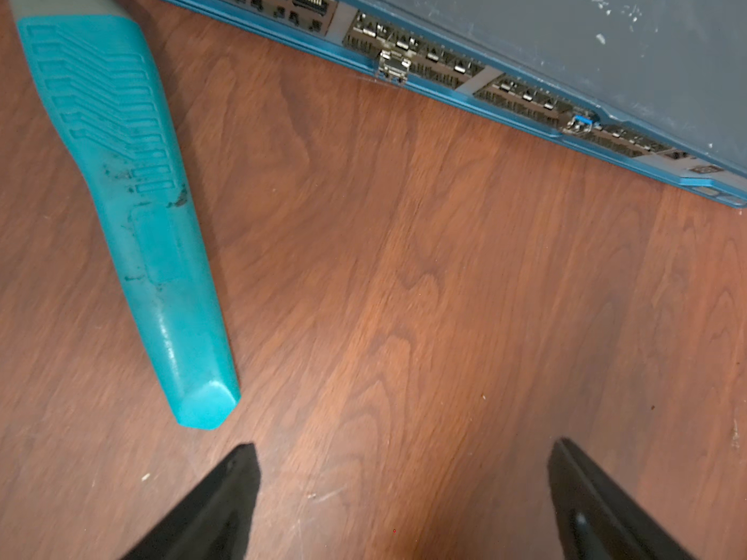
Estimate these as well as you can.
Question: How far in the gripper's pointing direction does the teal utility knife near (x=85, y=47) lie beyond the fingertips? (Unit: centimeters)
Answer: about 6.8 cm

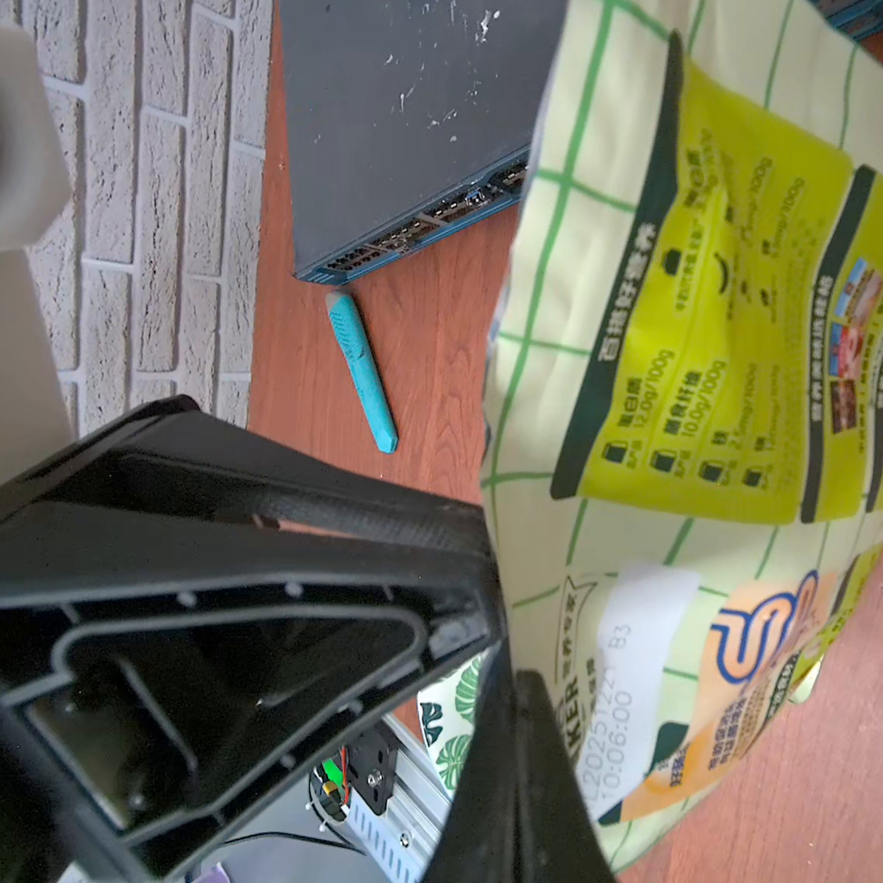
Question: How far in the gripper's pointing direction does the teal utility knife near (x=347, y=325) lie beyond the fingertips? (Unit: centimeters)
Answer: about 39.0 cm

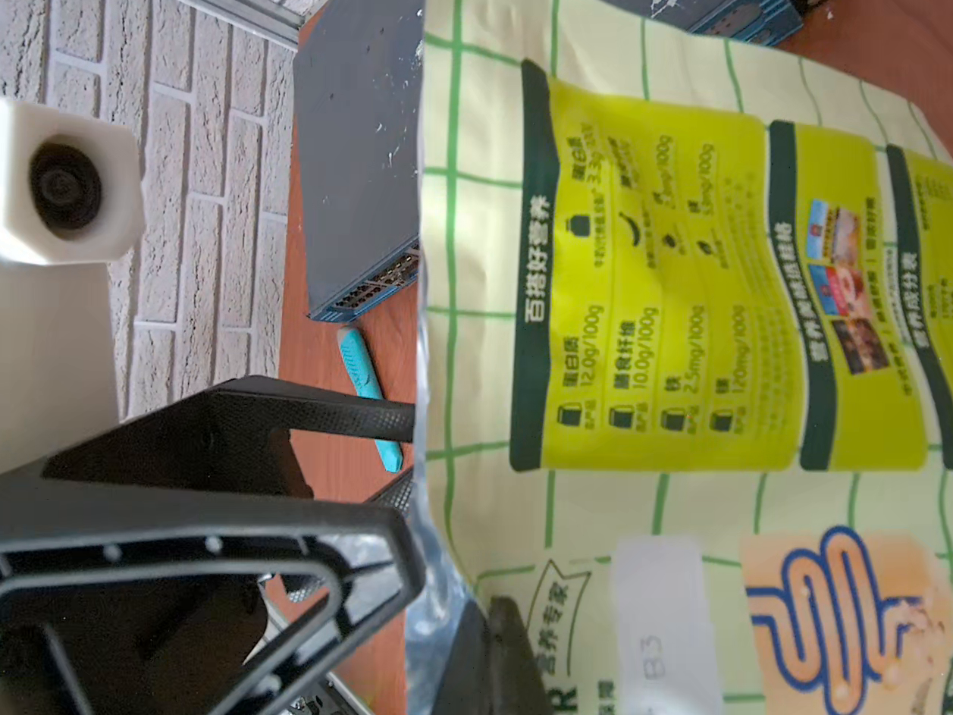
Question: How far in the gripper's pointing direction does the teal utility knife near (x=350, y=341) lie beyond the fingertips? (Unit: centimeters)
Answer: about 39.5 cm

